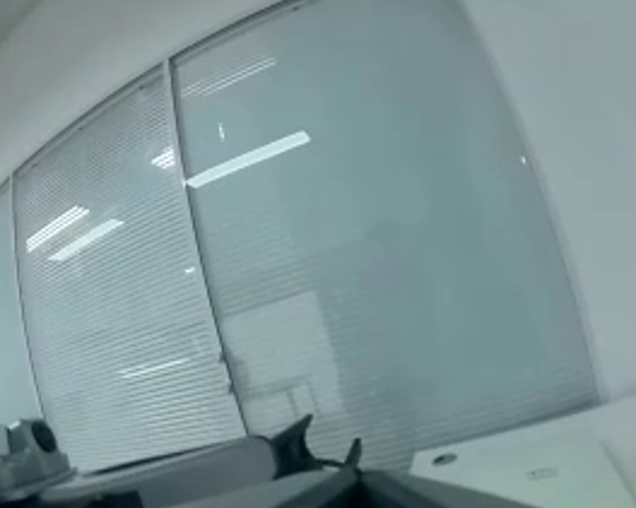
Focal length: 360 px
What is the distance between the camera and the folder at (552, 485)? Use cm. 45 cm
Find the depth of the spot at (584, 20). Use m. 0.89 m
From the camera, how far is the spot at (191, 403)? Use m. 1.15 m
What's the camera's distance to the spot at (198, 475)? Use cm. 19 cm
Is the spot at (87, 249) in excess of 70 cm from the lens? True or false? true
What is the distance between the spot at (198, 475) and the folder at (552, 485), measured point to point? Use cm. 58 cm
